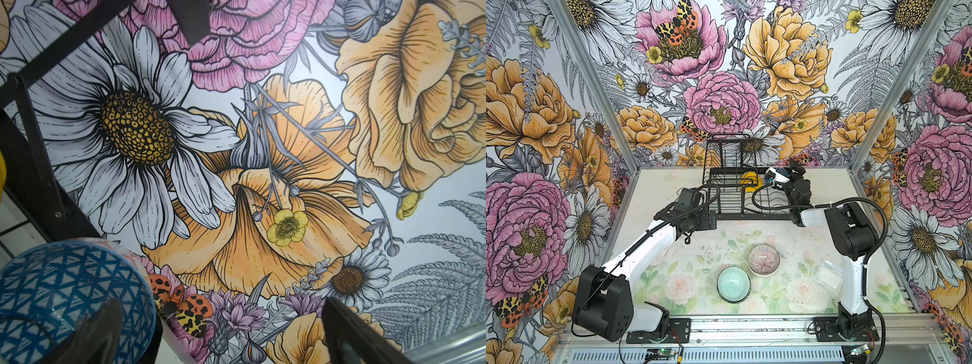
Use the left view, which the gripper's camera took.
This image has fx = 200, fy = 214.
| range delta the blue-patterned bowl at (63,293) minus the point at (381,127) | -139 mm. |
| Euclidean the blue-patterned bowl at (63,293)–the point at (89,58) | 252 mm. |
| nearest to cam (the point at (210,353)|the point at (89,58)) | The point at (89,58). |
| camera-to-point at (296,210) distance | 316 mm. |
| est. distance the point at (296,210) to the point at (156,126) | 231 mm. |
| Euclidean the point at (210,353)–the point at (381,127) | 450 mm. |
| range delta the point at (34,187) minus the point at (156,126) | -97 mm. |
